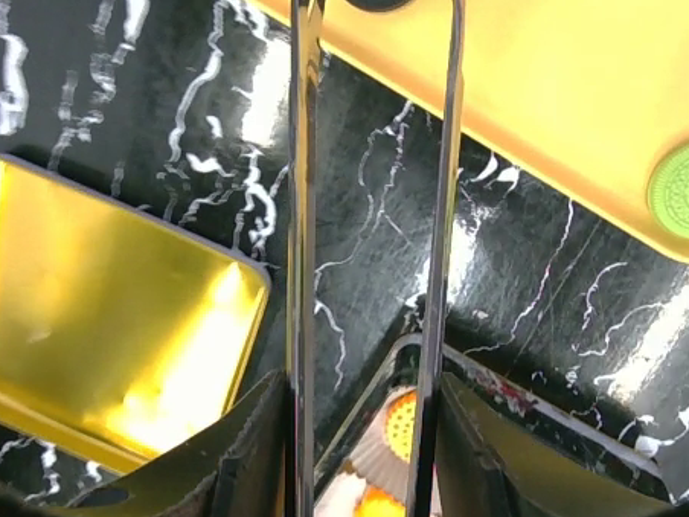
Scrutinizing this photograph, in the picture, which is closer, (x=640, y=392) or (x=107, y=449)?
(x=640, y=392)

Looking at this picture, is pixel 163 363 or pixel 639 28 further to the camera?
pixel 163 363

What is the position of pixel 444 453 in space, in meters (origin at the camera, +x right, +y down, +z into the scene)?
(0.020, 0.040, 0.118)

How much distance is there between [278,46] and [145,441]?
0.256 m

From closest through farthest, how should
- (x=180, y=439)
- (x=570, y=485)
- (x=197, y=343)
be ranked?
(x=570, y=485) → (x=197, y=343) → (x=180, y=439)

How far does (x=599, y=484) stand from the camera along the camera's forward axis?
7.5 cm

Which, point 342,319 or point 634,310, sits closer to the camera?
point 634,310

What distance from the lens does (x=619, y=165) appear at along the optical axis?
27.1 centimetres

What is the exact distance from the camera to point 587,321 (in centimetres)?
30.0

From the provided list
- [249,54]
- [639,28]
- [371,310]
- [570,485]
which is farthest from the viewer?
[371,310]

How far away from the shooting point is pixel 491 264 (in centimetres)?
30.1

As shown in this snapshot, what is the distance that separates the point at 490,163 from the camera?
285 millimetres

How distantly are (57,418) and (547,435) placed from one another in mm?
308

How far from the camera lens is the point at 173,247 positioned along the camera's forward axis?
33.0 centimetres

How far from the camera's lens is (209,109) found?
304mm

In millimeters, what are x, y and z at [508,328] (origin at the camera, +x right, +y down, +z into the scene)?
(86, 37, 310)

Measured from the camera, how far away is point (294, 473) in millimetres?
117

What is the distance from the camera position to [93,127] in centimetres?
31.9

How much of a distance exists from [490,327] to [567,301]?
0.042 m

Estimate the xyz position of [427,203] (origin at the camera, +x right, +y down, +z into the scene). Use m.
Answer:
(0.041, -0.027, 0.298)

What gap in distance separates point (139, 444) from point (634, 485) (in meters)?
0.298

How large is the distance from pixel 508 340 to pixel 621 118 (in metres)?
0.122

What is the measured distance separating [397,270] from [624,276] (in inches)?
4.45
